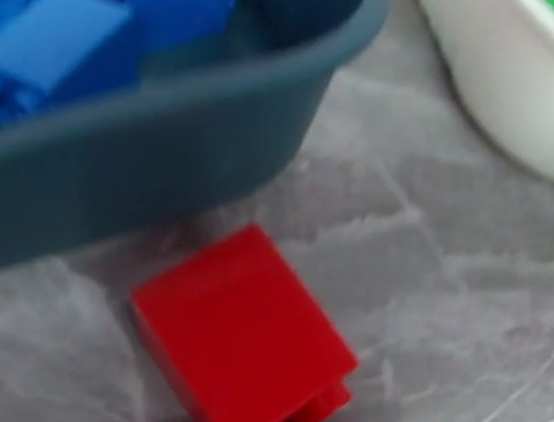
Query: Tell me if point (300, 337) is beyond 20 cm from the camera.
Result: no
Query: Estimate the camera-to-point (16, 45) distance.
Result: roughly 13.5 cm
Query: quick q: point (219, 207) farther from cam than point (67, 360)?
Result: yes
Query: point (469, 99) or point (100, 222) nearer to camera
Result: point (100, 222)
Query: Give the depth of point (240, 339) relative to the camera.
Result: roughly 10.5 cm
